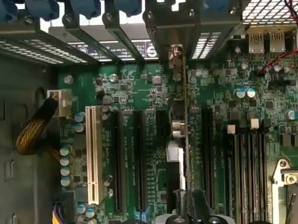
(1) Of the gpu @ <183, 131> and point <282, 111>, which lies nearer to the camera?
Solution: The gpu @ <183, 131>.
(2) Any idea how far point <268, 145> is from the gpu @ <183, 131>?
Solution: Roughly 10.6 cm.
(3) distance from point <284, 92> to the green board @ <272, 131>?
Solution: Roughly 3.7 cm.
